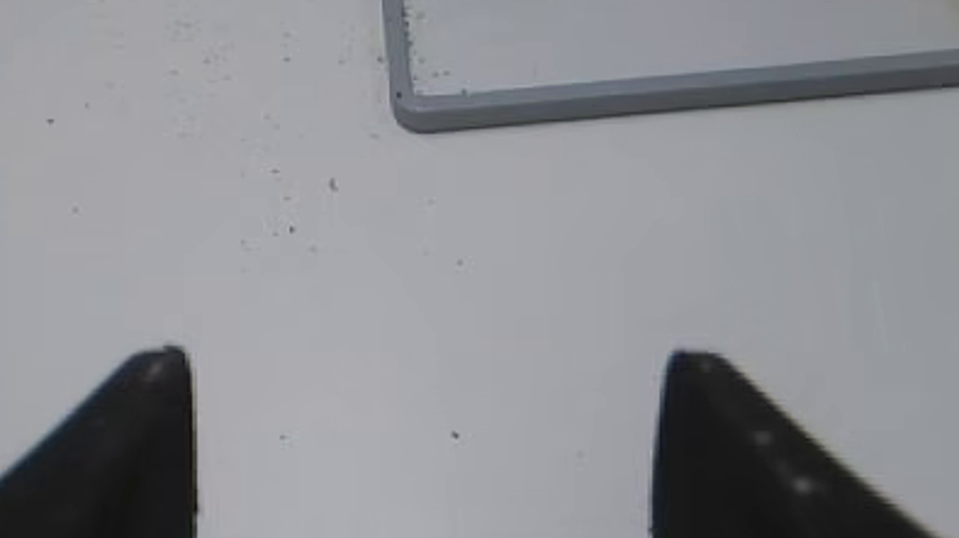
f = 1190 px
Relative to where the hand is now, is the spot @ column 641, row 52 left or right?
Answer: right
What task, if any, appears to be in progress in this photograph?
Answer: No clear task is evident.
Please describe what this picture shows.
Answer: The picture shows two dark gripper fingers over a pale surface scattered with small dark specks, with part of a grey-rimmed, light-coloured flat object at the top right.
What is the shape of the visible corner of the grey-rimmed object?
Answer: The visible corner is rounded.
